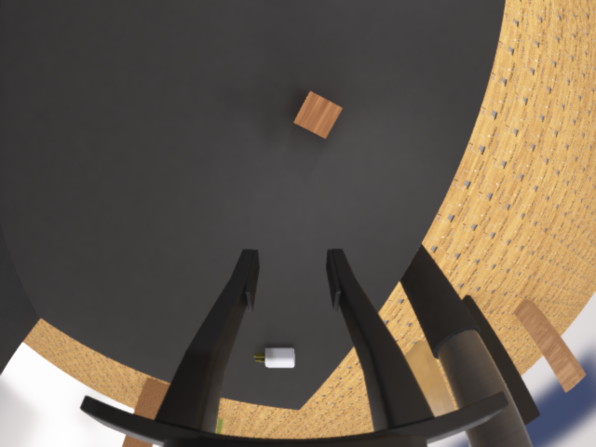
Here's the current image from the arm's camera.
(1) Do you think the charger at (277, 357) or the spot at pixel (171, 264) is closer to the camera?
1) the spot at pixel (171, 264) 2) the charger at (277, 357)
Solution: 1
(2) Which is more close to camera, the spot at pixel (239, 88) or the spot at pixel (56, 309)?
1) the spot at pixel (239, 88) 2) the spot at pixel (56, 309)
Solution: 1
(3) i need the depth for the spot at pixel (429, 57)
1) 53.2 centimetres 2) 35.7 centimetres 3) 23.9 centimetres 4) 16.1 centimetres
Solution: 4
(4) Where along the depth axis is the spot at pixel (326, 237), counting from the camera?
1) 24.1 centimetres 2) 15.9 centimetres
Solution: 1
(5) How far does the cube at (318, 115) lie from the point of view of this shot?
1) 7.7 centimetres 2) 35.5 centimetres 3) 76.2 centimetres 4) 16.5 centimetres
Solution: 4
